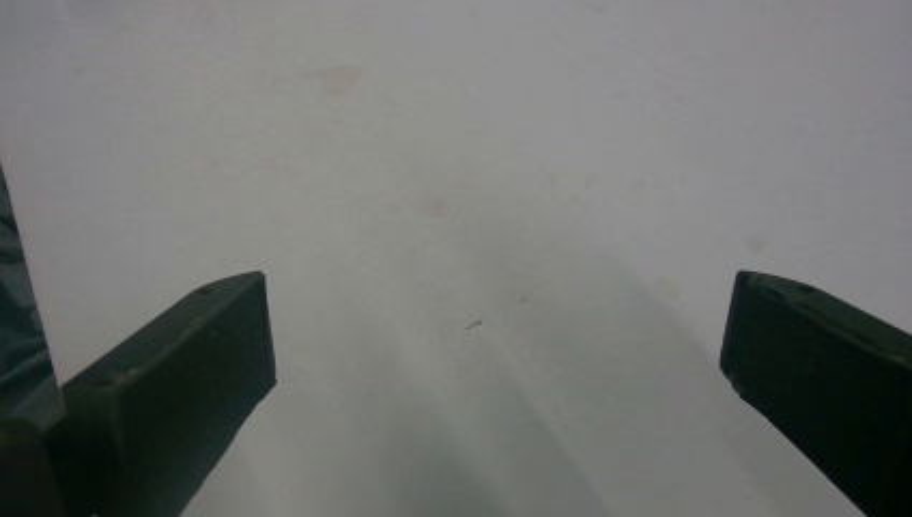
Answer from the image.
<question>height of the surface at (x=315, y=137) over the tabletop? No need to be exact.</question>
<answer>0 centimeters</answer>
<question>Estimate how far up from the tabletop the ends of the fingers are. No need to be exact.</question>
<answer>4 centimeters</answer>
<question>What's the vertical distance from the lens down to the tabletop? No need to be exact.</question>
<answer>14 centimeters</answer>
